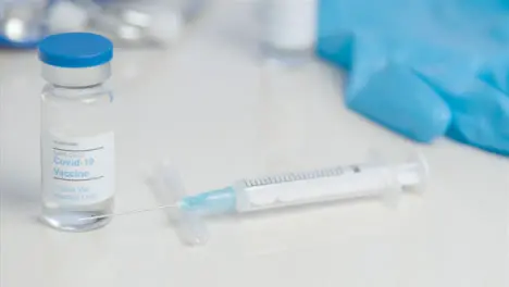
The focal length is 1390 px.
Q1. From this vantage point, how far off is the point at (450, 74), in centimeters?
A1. 51.6 centimeters

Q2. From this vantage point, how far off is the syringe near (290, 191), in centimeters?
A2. 44.1 centimeters

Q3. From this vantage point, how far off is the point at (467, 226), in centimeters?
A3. 43.8 centimeters

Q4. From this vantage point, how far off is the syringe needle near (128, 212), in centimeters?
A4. 43.5 centimeters

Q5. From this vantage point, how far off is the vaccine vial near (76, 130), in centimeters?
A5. 41.7 centimeters

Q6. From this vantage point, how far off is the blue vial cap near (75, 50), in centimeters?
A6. 40.5 centimeters

